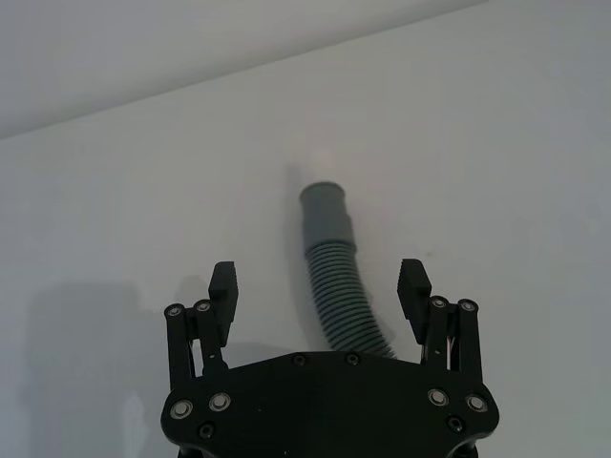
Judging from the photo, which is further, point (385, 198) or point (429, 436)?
point (385, 198)

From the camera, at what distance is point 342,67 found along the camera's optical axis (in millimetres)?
269

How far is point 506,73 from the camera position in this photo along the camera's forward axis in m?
0.262

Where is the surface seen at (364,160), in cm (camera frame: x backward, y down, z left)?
(-22.2, -4.1, -3.5)

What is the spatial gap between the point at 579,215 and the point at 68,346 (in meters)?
0.267

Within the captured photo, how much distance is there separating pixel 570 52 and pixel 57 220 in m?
0.363

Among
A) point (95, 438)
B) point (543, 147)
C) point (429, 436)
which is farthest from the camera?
point (543, 147)

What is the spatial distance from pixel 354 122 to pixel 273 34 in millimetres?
95

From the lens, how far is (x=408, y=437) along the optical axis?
88 mm

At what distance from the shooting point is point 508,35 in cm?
28.5

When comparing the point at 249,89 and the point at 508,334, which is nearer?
the point at 508,334

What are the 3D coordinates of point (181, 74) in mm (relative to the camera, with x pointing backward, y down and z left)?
(-263, -110, 87)

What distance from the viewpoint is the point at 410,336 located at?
0.170 meters

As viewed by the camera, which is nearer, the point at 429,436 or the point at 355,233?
the point at 429,436

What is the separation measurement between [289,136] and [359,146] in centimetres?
4.3

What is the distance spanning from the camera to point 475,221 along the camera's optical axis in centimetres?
19.9

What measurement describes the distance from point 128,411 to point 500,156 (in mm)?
236

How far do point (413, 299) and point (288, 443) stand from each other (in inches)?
3.28

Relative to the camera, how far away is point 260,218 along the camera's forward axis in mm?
206

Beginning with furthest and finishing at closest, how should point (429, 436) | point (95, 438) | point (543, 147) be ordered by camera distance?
1. point (543, 147)
2. point (95, 438)
3. point (429, 436)

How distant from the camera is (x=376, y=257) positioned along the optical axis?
187 millimetres

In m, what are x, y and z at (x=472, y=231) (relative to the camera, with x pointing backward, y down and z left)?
(-0.196, 0.000, -0.087)

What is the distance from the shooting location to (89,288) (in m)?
0.184
